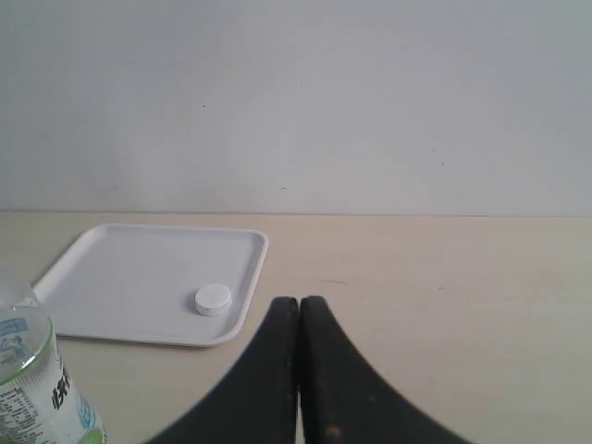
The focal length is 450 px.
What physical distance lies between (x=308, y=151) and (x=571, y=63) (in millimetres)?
312

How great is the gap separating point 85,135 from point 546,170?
0.608 metres

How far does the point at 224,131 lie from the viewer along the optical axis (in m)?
0.602

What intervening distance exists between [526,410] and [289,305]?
0.370 m

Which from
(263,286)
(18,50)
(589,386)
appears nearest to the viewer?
(589,386)

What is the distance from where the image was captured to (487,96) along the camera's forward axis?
0.536 m

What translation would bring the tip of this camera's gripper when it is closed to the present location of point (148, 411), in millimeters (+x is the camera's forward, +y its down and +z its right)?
(287, 150, -131)

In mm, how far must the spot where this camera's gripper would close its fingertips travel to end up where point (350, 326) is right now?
372

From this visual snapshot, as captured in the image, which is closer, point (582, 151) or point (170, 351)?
point (170, 351)

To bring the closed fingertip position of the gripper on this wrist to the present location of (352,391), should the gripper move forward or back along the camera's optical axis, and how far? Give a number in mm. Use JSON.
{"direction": "back", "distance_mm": 46}

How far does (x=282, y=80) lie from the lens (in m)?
0.555

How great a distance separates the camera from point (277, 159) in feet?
2.021

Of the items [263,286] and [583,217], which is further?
[583,217]

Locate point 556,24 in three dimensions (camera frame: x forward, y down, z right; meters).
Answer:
(0.484, -0.189, 0.276)

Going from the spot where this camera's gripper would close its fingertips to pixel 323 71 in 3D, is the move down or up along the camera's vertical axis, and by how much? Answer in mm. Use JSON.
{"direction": "up", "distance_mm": 191}

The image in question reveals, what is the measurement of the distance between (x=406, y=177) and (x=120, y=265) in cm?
38.7

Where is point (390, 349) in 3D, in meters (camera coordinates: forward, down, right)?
(0.447, 0.142, 0.094)

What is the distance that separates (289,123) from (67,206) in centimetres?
37.8

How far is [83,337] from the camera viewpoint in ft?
1.576

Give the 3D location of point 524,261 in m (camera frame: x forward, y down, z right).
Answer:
(0.544, 0.067, 0.273)

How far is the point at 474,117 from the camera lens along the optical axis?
552 millimetres

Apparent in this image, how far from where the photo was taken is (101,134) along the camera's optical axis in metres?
0.629

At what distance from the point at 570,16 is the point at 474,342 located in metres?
0.351

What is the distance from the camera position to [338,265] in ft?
1.829

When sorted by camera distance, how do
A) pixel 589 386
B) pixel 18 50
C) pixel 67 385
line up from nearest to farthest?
1. pixel 67 385
2. pixel 589 386
3. pixel 18 50

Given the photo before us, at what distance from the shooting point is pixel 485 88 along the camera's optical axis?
53.0 centimetres
